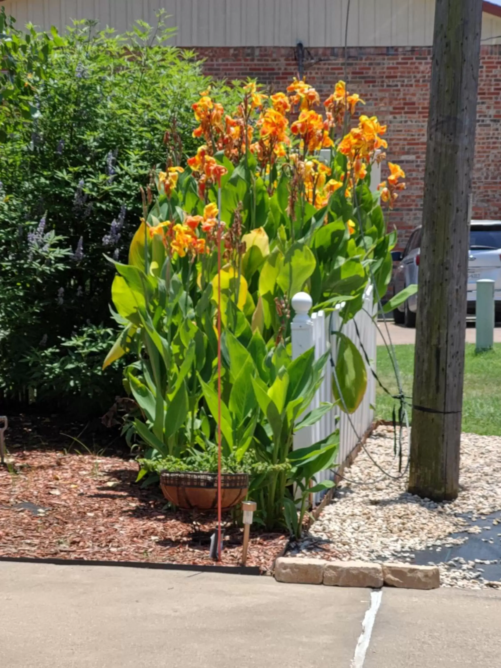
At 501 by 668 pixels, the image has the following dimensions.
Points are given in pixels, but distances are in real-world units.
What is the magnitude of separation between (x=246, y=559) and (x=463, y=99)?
263 cm

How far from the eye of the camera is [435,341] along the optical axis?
5359 mm

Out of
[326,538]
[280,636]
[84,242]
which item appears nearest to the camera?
[280,636]

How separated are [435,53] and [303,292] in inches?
56.3

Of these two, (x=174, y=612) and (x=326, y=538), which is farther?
(x=326, y=538)

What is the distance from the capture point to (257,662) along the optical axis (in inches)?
127

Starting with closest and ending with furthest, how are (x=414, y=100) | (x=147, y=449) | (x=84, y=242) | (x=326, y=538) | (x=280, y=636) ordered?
(x=280, y=636)
(x=326, y=538)
(x=147, y=449)
(x=84, y=242)
(x=414, y=100)

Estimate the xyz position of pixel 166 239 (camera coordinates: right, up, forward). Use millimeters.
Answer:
(-426, 482, 5152)

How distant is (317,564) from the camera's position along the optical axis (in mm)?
4109

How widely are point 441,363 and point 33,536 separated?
2.26 meters

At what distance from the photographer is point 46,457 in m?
6.12

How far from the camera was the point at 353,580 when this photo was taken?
4.06m

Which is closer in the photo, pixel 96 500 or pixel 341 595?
pixel 341 595

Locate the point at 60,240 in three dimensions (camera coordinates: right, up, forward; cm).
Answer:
(-126, 62, 673)

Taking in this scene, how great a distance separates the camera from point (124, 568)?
4203mm

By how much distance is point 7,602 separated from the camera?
376 cm

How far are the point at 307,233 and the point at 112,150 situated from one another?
2071mm

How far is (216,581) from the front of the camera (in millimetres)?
4055

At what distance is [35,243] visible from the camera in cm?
641

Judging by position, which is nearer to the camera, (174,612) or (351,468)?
(174,612)

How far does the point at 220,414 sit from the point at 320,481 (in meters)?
0.90

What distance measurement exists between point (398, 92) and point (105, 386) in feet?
49.4

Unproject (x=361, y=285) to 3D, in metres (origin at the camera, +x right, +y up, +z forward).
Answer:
(0.60, 0.27, 5.54)
